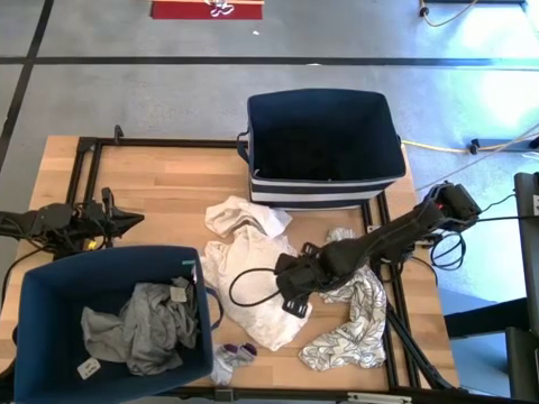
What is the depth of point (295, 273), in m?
0.741
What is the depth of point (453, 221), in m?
0.654
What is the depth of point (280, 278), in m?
0.748
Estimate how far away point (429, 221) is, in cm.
64.7
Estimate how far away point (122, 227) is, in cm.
86.5
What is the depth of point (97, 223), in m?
0.808
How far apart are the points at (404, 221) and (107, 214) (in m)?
0.654
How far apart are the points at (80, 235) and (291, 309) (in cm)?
52.5
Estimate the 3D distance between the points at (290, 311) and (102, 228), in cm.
47.8
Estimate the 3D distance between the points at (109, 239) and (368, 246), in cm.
57.9
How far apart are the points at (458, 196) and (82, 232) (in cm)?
79.9
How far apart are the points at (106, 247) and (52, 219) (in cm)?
13.2
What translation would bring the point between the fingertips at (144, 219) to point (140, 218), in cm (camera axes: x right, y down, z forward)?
-0.7, -0.3, -0.5
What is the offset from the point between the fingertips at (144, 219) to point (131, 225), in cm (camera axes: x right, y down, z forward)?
-2.7, 1.3, -1.6
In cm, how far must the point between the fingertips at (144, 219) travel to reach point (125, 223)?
4.8
